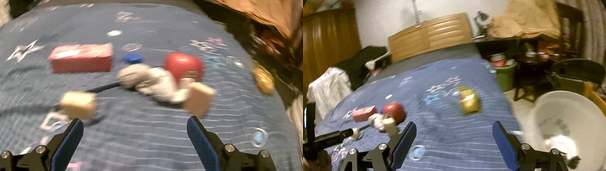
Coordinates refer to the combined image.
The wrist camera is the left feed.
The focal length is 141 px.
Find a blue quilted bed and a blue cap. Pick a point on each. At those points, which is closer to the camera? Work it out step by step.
Blue quilted bed: at (134, 160), depth: about 15.8 cm
Blue cap: at (132, 58), depth: about 31.2 cm
Comparison: 15.8 < 31.2
Closer: blue quilted bed
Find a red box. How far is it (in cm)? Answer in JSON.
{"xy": [81, 59], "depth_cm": 26.7}
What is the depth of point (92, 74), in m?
0.279
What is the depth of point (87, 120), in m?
0.198
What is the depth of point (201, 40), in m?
0.444
